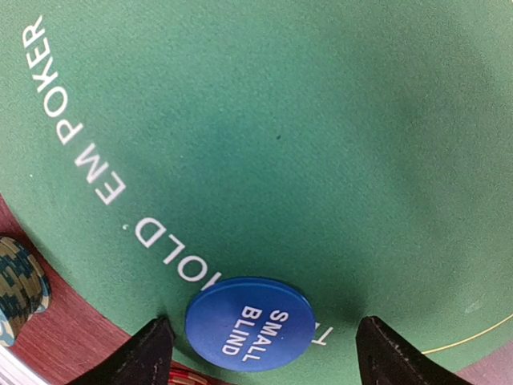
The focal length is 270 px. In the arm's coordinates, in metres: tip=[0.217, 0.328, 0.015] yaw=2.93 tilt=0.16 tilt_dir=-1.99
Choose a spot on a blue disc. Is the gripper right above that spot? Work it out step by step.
Blue disc: at (248, 324)
Spot straight below the gripper: (264, 336)
Error right in the picture ≈ -0.006 m
Error up in the picture ≈ 0.008 m
Picture right, in the arm's axes = (cos(yaw), sin(yaw)) = (cos(2.93), sin(2.93)) = (-0.978, 0.210)
Picture up, in the arm's axes = (-sin(yaw), cos(yaw)) = (-0.210, -0.978)
Move = error right × picture right + error up × picture up = -0.006 × (-0.978, 0.210) + 0.008 × (-0.210, -0.978) = (0.004, -0.009) m
New position = tip + move = (0.217, 0.328) + (0.004, -0.009) = (0.221, 0.319) m
Length of the move = √(0.004² + (-0.009)²) = 0.010 m
Lined up (within 0.02 m)? 0.010 < 0.02, so yes
